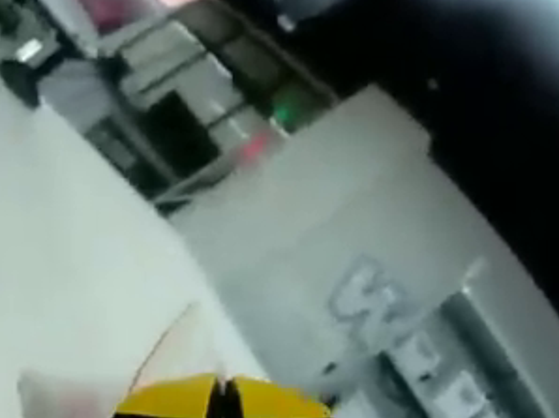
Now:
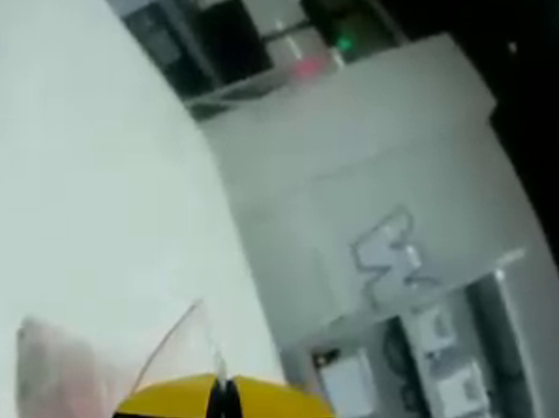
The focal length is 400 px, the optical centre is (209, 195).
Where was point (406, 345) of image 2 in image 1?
[398, 375]
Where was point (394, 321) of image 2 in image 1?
[382, 356]
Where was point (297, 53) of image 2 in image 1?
[242, 134]
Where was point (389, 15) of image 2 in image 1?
[317, 79]
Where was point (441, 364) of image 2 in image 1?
[436, 383]
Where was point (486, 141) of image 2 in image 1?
[430, 173]
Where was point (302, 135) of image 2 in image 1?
[261, 211]
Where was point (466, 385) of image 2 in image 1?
[462, 393]
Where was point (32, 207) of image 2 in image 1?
[120, 319]
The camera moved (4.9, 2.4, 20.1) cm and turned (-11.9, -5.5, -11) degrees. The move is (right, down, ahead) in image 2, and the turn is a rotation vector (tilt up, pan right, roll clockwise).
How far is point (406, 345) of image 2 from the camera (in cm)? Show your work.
Same point in image 1: (398, 375)
Lens distortion: too large to triangulate
Estimated depth ≈ 216.7 cm
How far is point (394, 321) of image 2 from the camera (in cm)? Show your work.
Same point in image 1: (382, 356)
Lens distortion: too large to triangulate
Estimated depth ≈ 226.9 cm
